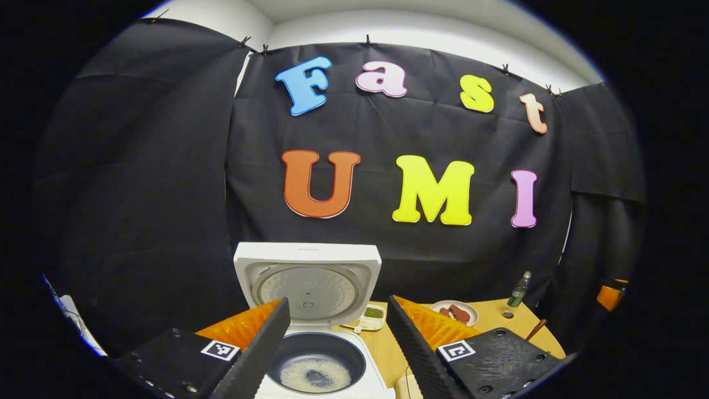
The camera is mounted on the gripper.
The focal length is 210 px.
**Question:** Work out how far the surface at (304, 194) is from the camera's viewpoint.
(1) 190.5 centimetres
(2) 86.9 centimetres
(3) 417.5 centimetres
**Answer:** (2)

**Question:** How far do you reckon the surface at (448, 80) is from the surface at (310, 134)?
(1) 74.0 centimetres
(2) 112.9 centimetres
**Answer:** (1)

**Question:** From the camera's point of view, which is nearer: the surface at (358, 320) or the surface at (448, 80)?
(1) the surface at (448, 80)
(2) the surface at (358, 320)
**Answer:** (2)

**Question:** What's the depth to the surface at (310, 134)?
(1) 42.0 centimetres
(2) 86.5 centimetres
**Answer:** (2)

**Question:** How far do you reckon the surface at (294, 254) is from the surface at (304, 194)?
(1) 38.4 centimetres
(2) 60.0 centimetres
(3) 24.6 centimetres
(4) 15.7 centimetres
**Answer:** (2)

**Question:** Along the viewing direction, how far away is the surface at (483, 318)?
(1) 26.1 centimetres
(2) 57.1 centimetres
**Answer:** (2)

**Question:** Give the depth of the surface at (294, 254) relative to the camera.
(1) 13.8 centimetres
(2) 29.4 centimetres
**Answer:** (2)

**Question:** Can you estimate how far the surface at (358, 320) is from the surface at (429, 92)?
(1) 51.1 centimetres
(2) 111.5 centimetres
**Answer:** (2)

